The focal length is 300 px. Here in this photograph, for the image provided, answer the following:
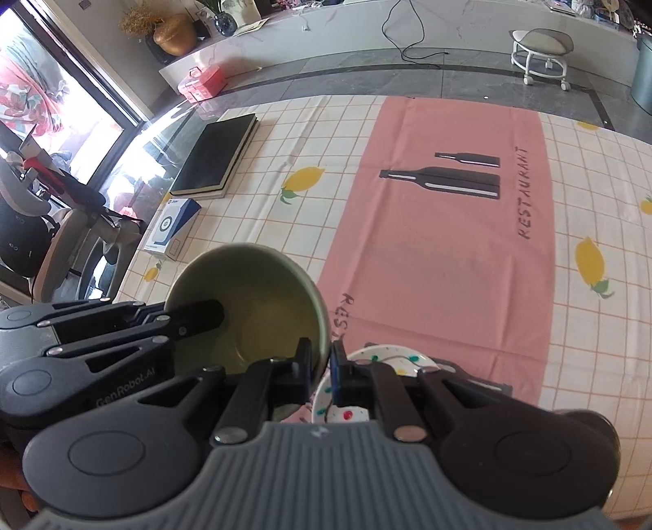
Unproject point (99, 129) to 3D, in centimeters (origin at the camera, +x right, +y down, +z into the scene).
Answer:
(-200.3, -130.1, 197.3)

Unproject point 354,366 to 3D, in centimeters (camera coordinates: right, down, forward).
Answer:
(1.1, 3.1, 9.9)

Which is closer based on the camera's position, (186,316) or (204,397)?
(204,397)

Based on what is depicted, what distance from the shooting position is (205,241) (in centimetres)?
50.3

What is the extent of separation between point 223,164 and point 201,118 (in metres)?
1.465

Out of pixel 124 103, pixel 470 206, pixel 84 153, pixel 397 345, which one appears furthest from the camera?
pixel 84 153

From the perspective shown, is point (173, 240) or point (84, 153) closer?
point (173, 240)

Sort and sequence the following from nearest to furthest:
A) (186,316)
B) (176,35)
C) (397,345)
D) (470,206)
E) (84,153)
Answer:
(186,316) → (397,345) → (470,206) → (176,35) → (84,153)

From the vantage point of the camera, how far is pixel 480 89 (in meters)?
0.981

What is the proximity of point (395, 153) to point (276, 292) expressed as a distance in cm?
36.4

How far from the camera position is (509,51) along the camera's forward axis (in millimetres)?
997

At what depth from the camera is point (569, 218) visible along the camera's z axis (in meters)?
0.304

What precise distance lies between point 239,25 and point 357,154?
1.838 m

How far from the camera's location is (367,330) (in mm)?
347

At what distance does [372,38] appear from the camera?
1263 mm

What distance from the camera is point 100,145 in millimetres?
2003

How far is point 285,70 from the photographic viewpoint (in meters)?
1.522

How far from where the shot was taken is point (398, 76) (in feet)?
3.822

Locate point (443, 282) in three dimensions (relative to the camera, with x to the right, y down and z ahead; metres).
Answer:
(0.143, 0.010, 0.338)

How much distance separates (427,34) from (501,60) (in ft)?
1.298

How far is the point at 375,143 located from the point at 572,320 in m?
0.391

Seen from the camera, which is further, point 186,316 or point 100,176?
point 100,176

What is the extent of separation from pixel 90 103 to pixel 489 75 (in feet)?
9.354
